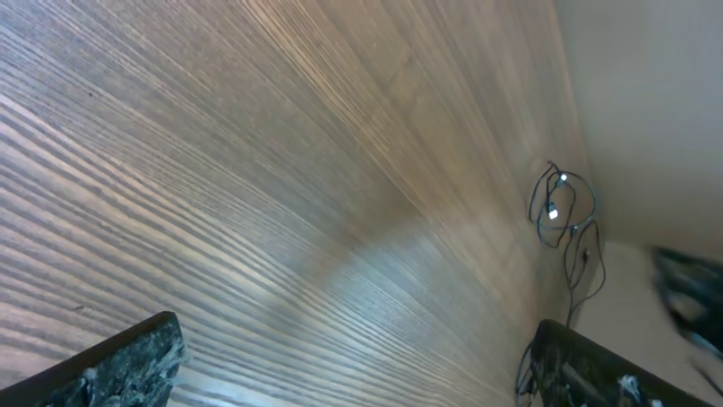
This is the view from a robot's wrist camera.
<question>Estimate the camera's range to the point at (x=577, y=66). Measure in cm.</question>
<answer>60</answer>
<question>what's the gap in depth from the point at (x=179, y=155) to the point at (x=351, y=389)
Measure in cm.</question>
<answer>16</answer>
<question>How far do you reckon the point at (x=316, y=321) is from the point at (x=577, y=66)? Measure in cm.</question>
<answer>59</answer>
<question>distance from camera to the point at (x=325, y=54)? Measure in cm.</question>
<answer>28</answer>
